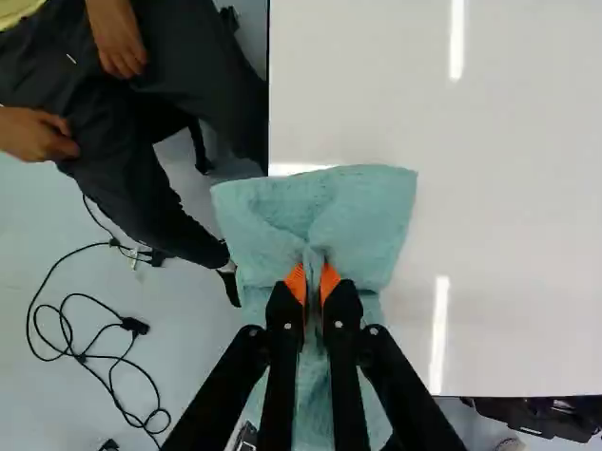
Tell me how far into the scene the point at column 137, row 409 sits, measured from the camera. Measure in centimeters. Format: JSON
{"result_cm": 111.4}
For this image, determine the depth of the point at column 419, row 237. Measure in centimeters. Format: JSON
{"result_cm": 19.7}
Could you work out the distance between the point at column 521, row 294 and the point at column 531, row 153? Measure in centimeters. Format: JSON
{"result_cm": 12.4}
What is the distance between the point at column 137, row 409 and the point at column 435, row 386, measured point to point? Measure in centimeters. Format: JSON
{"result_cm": 152.8}
If I drew a straight line from the point at column 474, row 238 to the point at column 419, row 237, how long would it be? Measure in centimeters. Format: JSON
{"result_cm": 4.6}
How far off is the point at column 531, row 153 from whoever took this picture? Measure in centimeters. Format: JSON
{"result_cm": 18.5}
i need the depth for the point at column 435, row 386
Measure in centimeters. Format: JSON
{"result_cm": 19.5}
What distance is the point at column 527, row 13 from the camera at? Measure in centimeters. Format: JSON
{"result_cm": 18.4}
